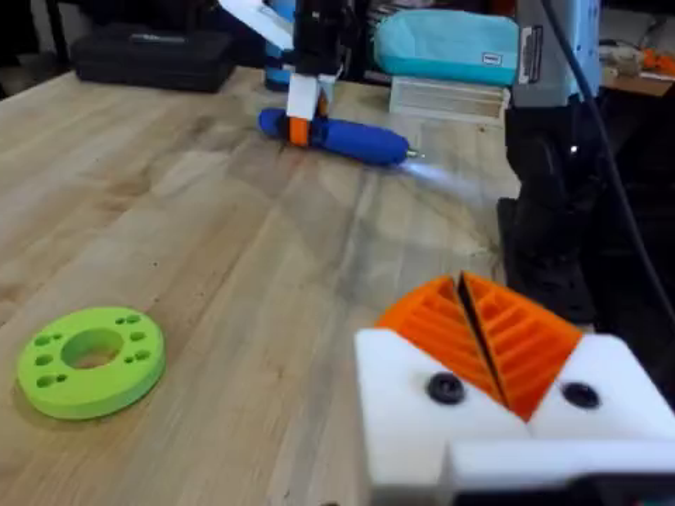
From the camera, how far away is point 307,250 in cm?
48.8

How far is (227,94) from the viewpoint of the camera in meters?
0.836

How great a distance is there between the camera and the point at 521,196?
471mm

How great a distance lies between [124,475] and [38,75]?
232.8cm

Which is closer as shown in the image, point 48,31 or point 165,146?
point 165,146

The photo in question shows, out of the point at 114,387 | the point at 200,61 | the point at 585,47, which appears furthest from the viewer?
the point at 200,61

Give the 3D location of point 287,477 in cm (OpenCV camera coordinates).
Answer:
(-2.9, 13.0, 29.6)

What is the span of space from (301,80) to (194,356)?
384 millimetres

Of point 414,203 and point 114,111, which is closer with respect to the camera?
point 414,203

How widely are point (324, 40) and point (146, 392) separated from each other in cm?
43.7

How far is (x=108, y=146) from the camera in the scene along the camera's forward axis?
63.8 centimetres

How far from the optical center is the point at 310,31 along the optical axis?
1.931 feet

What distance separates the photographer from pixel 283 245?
19.35 inches

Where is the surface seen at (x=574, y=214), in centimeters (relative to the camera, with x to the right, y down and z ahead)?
(20.3, -3.3, 44.0)

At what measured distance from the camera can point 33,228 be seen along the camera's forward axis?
0.480 m

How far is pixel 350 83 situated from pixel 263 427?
0.760 meters

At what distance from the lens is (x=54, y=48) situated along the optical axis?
95.65 inches

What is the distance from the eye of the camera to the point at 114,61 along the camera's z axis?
80.4 centimetres

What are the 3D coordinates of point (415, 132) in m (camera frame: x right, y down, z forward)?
(0.117, -0.180, 0.770)

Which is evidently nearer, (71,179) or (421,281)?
(421,281)

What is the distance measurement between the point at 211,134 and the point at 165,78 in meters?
0.193

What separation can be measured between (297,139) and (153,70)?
12.49 inches

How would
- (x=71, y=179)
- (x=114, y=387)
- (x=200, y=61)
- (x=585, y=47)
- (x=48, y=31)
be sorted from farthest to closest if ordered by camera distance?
(x=48, y=31), (x=200, y=61), (x=71, y=179), (x=585, y=47), (x=114, y=387)
